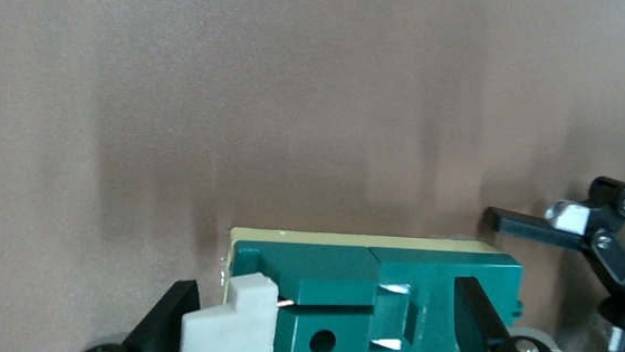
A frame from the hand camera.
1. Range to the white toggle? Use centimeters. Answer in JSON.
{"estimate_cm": 12.4}
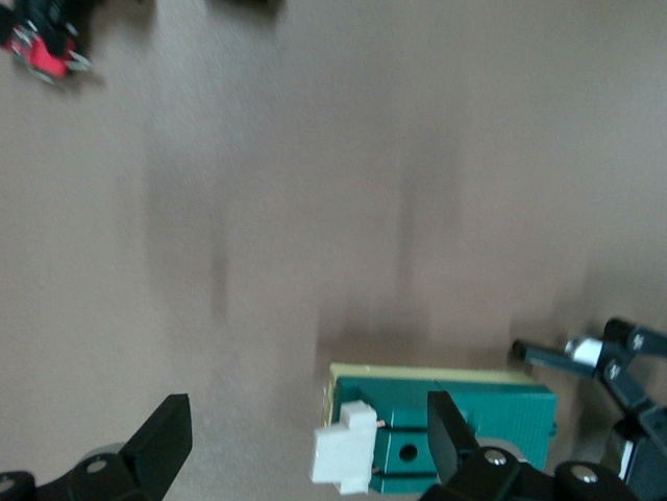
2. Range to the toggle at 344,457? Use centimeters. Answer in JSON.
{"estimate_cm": 17.6}
